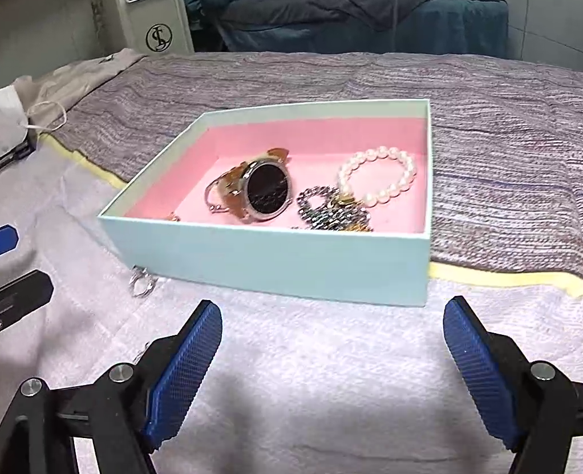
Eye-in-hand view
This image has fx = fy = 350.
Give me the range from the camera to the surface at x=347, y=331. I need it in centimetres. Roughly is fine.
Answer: About 16 cm
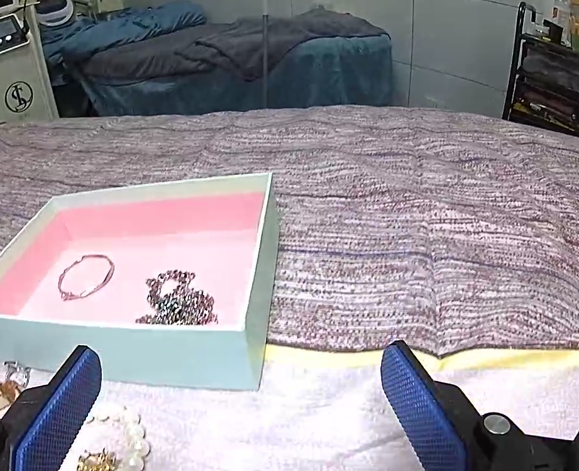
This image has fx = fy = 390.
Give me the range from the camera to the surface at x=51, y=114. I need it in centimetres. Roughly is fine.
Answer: About 140 cm
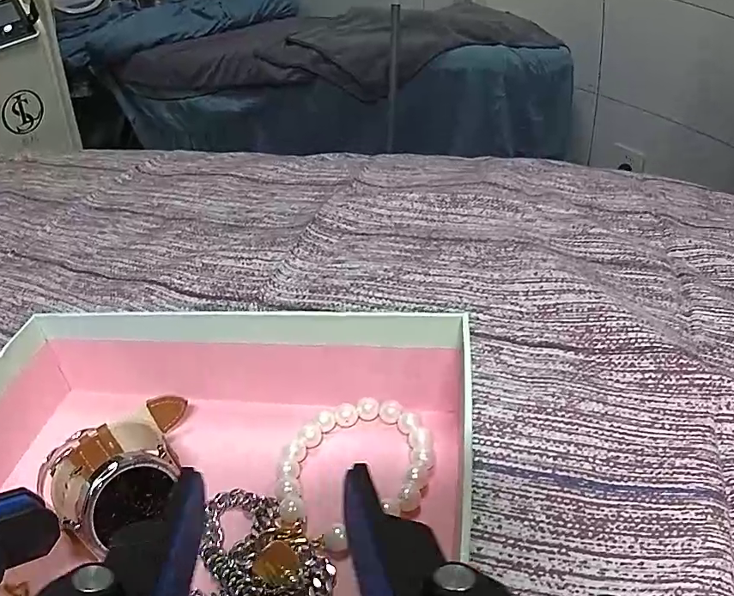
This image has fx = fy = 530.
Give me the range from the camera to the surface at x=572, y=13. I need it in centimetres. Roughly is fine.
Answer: About 114 cm
